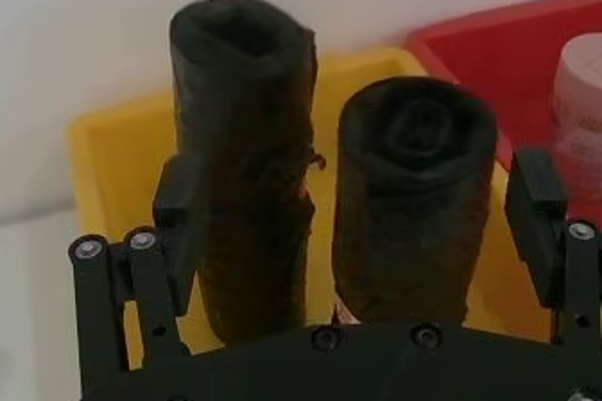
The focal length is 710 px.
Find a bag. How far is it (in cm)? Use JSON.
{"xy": [409, 210], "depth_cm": 18.3}
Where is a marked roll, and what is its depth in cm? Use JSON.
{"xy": [240, 176], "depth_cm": 24.7}
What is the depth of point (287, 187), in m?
0.26
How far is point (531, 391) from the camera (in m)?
0.11
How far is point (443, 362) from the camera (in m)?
0.11
